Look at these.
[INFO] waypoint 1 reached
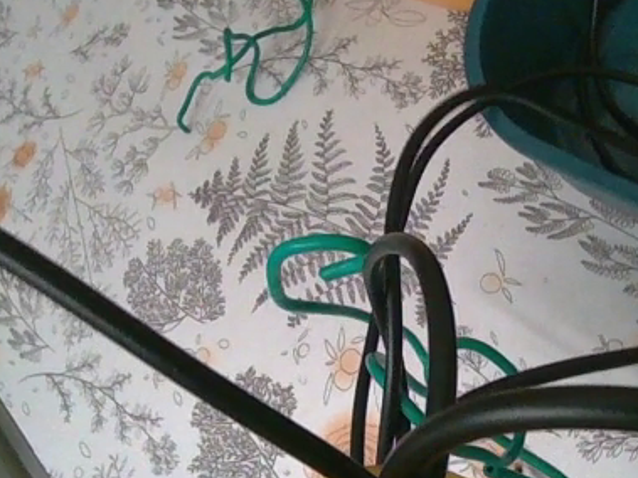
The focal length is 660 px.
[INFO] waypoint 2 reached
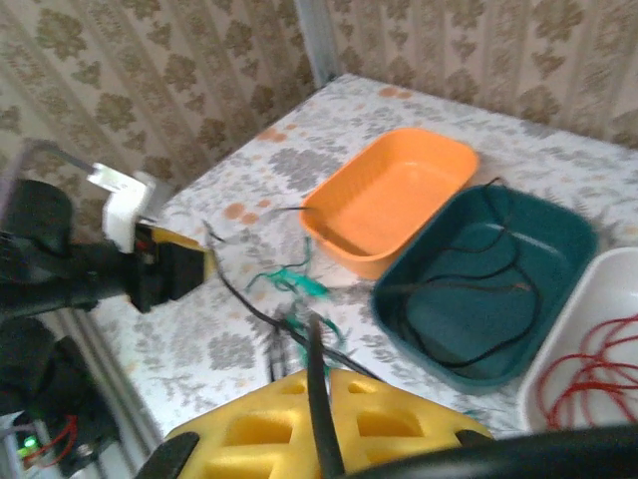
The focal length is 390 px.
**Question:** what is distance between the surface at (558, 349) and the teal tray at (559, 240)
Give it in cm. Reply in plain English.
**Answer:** 14.1 centimetres

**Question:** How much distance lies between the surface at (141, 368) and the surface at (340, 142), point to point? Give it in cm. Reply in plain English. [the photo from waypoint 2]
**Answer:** About 49.4 centimetres apart.

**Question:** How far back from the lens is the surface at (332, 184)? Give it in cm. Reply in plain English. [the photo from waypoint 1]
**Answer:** It's roughly 30.5 centimetres from the lens.

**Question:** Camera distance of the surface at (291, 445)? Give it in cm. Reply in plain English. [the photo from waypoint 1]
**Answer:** Roughly 7.5 centimetres from the viewpoint.

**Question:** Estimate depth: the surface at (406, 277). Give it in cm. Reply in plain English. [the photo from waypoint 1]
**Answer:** Looks like 26.8 centimetres.

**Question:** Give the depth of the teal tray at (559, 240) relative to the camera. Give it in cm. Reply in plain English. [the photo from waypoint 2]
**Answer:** 45.5 centimetres.

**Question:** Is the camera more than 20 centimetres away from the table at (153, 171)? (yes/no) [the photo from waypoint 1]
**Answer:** Yes

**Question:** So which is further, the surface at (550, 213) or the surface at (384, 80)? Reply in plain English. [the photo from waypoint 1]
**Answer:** The surface at (384, 80) sits farther back.

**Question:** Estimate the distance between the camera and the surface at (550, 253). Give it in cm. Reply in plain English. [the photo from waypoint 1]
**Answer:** 23.7 centimetres from the camera.

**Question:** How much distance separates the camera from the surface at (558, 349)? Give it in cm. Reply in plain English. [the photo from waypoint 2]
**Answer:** It's about 37.5 centimetres away.

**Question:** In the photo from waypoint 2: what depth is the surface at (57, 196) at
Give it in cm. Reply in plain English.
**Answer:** The camera is 29.6 centimetres from the surface at (57, 196).

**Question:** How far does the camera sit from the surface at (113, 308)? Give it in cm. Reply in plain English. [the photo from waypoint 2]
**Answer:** Close to 58.9 centimetres.

